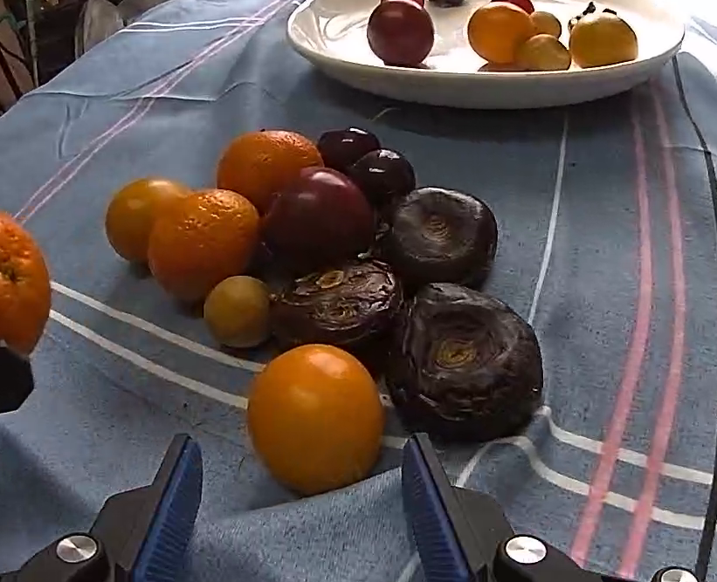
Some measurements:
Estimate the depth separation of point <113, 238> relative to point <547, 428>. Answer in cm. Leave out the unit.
6.7
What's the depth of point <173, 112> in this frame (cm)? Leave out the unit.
32.6
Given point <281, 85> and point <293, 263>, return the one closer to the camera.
point <293, 263>
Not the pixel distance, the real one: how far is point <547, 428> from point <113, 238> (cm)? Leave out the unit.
17.6
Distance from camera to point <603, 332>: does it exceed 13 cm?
Yes.
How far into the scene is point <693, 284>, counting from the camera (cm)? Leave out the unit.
16.8
